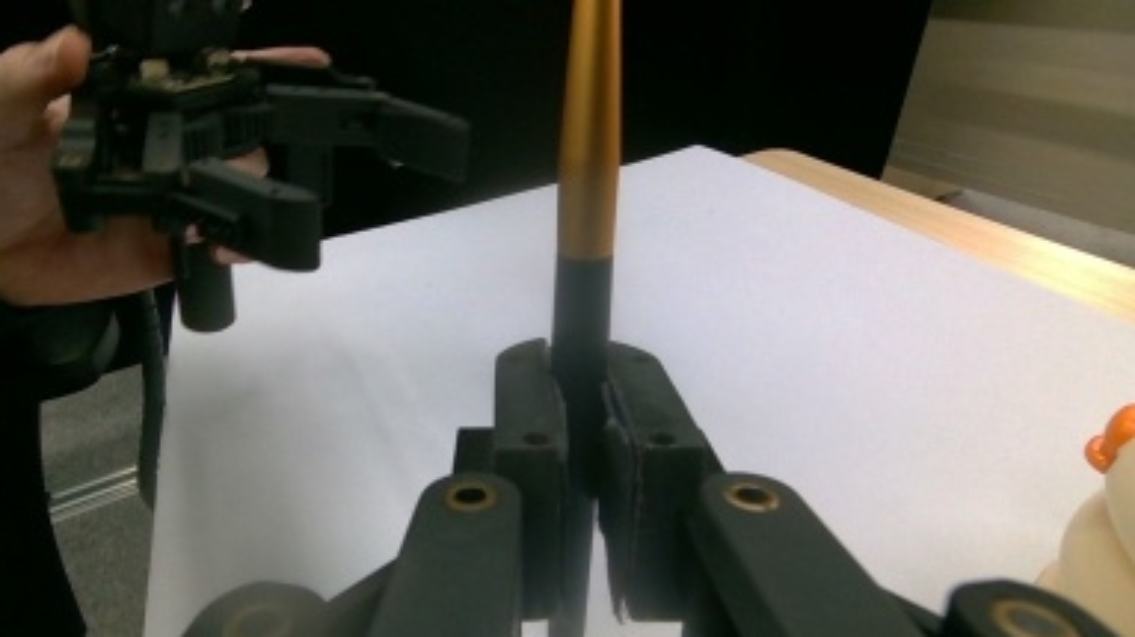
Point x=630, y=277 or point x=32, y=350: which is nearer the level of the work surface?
Point x=630, y=277.
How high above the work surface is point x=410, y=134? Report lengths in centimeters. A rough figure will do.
15 centimeters.
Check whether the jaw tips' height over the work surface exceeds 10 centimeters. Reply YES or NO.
YES.
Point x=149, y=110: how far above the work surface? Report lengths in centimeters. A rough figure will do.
17 centimeters.
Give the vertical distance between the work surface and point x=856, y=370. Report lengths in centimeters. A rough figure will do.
0 centimeters.
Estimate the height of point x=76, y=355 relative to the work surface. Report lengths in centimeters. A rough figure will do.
4 centimeters.
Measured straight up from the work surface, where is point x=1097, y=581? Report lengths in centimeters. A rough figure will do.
6 centimeters.
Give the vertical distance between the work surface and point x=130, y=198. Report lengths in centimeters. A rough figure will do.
16 centimeters.
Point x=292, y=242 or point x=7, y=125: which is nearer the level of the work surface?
Point x=292, y=242.
